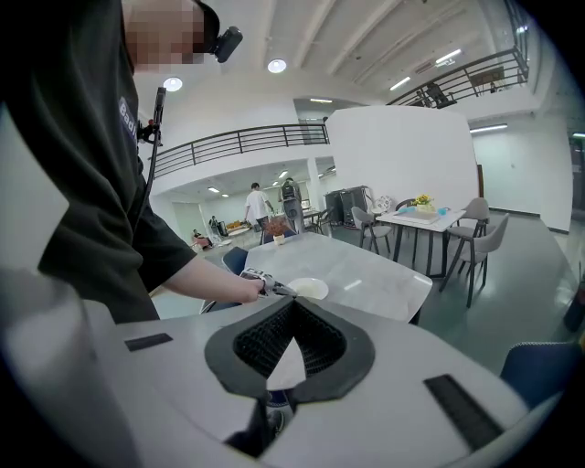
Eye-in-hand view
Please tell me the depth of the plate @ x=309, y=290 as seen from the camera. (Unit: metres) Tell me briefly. Depth: 0.45 metres.
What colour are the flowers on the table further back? Yellow
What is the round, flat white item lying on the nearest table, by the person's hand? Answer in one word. Plate
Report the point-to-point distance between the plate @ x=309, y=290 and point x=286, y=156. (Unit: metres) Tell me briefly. Just about 4.52 metres.
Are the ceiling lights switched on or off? The ceiling lights are switched on.
